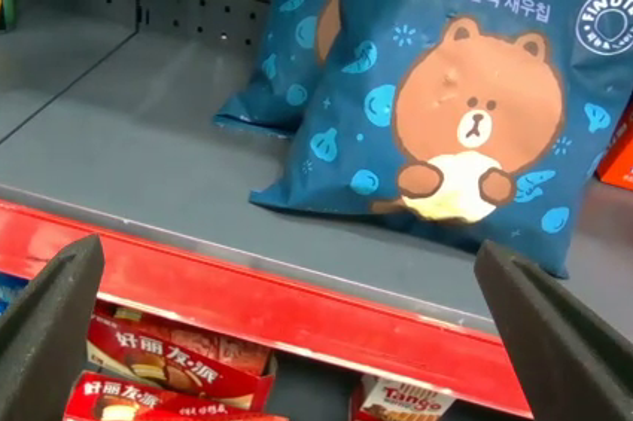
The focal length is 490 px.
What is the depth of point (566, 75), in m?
0.237
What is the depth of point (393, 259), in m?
0.278
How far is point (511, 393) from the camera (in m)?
0.271
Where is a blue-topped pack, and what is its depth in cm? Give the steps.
Location: (450, 142)
Edge pixels: (325, 69), (610, 137)
Size in the image = sqrt((610 - 325)^2 + (137 - 69)^2) = 293 px
Actual size ≈ 15.4 cm
Distance = focal length * actual size / size in the image = 490 * 15.4 / 293 = 25.8 cm
